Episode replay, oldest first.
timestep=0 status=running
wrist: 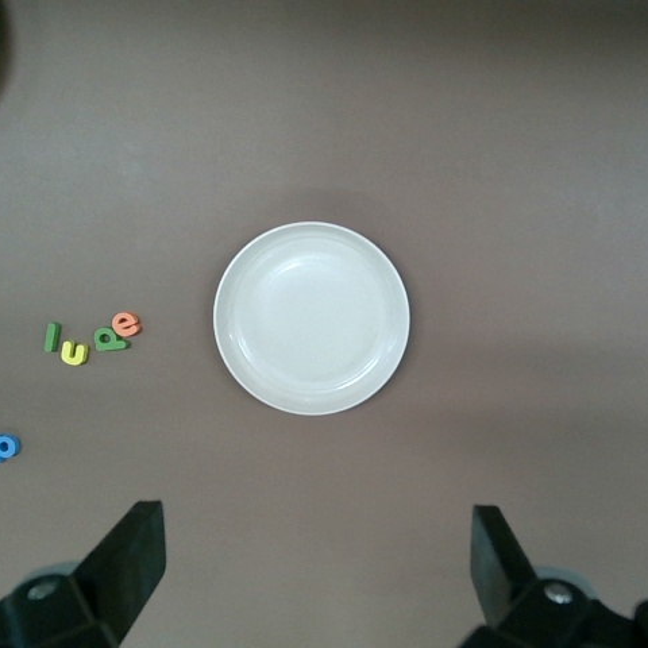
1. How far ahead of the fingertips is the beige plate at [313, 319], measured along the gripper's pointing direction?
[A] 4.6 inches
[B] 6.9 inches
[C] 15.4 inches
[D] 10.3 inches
[C]
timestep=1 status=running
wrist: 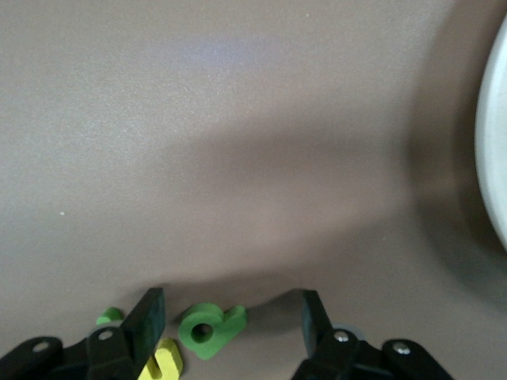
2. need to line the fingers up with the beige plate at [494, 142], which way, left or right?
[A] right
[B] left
[A]
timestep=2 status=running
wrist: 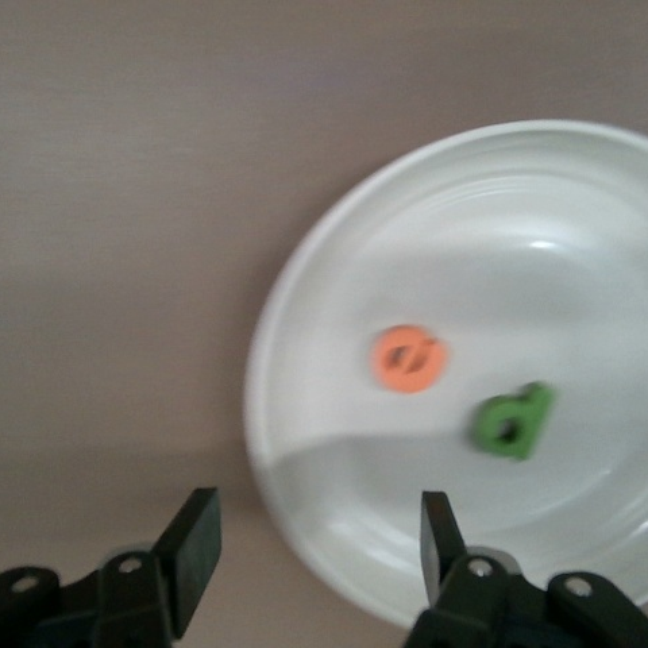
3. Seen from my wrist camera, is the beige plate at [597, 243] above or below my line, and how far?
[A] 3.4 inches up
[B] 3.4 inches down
[A]
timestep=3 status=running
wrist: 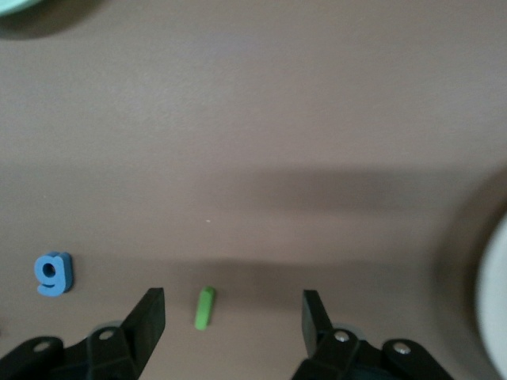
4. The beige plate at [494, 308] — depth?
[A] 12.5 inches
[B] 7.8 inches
[B]
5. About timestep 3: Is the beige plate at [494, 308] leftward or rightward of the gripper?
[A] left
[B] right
[B]
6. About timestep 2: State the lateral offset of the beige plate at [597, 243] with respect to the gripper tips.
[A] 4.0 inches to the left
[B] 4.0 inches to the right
[B]
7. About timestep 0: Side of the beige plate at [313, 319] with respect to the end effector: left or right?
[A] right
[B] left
[B]
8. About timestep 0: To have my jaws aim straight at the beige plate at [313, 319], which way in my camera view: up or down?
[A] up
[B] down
[A]
